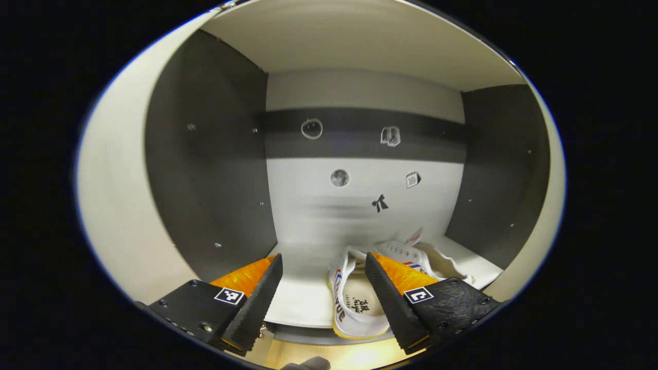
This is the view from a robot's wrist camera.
From the lens, the spot at 288,156 is about 12.6 inches away.
Of the spot at 314,296 and the spot at 376,201, nearest the camera position is the spot at 314,296.
Between the spot at 327,301 and the spot at 316,211, the one lying at greater depth is the spot at 316,211.
The z-distance from the camera to the spot at 245,125 is 8.9 inches.
From where the picture was taken, the spot at 465,178 is about 11.7 inches away.
The Euclidean distance from the spot at 327,301 to the spot at 465,178 measures 16.3 inches.
